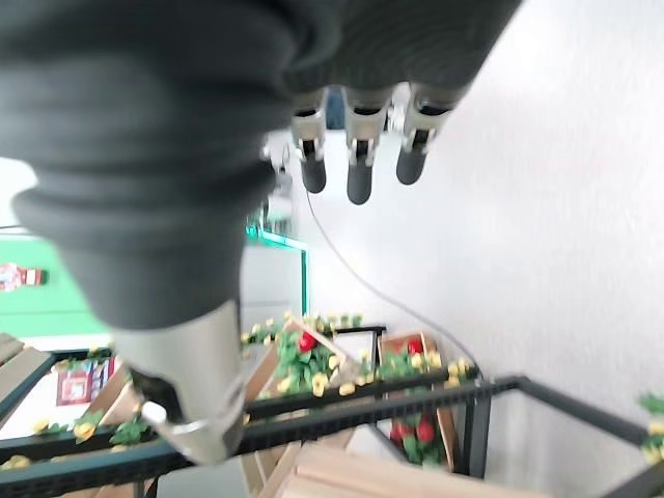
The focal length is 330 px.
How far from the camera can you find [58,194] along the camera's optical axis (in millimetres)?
58

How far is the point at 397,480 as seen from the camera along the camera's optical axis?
0.530m

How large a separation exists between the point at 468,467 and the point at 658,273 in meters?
0.620

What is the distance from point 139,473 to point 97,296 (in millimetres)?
590

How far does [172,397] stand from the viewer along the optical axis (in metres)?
0.089

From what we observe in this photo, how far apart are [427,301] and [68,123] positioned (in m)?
1.252

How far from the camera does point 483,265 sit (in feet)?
3.239

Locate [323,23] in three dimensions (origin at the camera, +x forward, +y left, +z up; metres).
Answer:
(0.064, -0.001, 0.047)

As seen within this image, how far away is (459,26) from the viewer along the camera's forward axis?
0.072 m

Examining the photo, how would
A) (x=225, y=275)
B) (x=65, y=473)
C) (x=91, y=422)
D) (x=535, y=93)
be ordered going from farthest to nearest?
1. (x=535, y=93)
2. (x=91, y=422)
3. (x=65, y=473)
4. (x=225, y=275)

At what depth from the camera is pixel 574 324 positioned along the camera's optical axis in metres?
0.765

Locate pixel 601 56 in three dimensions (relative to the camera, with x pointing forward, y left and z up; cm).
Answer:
(71.0, -62.6, 45.9)

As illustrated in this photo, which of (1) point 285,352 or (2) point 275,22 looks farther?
(1) point 285,352

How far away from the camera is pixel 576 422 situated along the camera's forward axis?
75.5 centimetres

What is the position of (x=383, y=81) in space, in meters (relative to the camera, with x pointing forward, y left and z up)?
(0.089, -0.018, 0.050)

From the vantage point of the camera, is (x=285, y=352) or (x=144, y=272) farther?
(x=285, y=352)

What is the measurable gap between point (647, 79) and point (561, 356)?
61.3cm

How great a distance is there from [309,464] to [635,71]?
39.20 inches

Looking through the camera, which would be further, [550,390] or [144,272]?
[550,390]

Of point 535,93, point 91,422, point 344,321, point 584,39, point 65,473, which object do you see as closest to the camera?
point 65,473

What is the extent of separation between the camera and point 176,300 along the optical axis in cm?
7.3

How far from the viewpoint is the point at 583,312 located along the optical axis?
74.6 centimetres

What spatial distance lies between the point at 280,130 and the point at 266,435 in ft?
2.012
